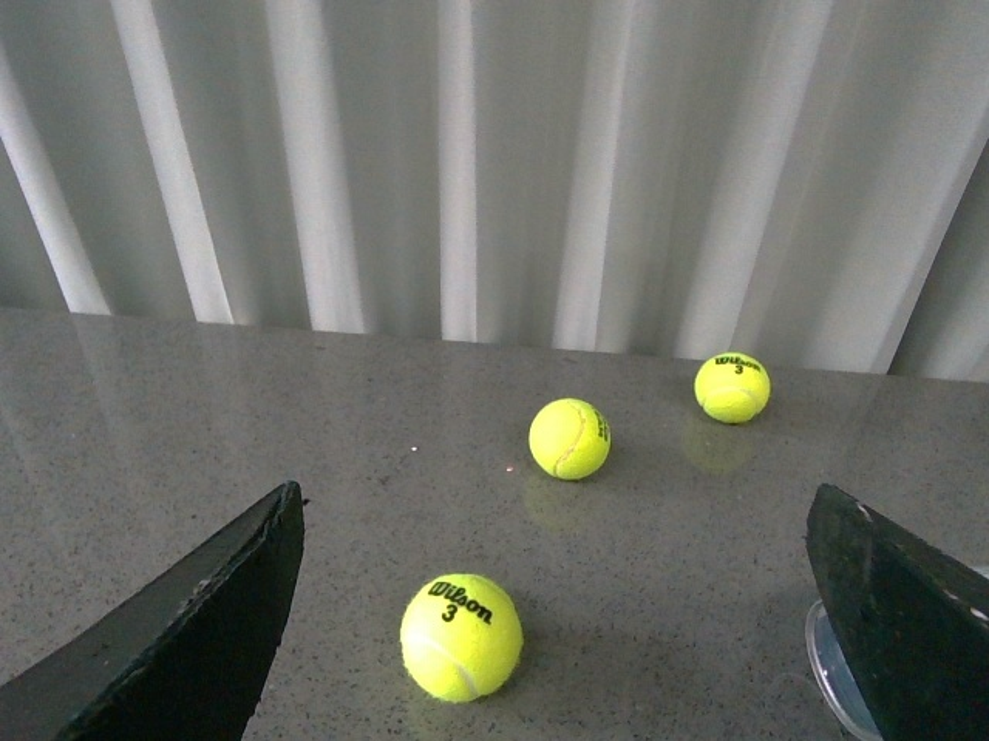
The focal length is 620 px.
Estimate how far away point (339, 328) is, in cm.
73.0
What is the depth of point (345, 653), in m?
0.371
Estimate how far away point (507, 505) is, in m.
0.489
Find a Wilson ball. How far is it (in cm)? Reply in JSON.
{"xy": [461, 636], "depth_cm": 32.7}
